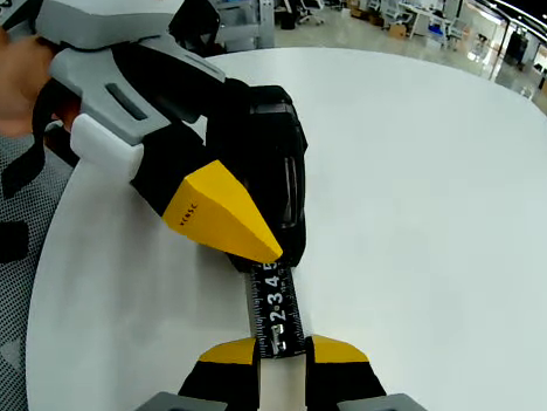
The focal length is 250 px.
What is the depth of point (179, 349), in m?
0.121
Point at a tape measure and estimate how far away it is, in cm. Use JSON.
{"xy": [278, 333], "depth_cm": 11.0}
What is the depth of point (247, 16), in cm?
83.9
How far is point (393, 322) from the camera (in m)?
0.132
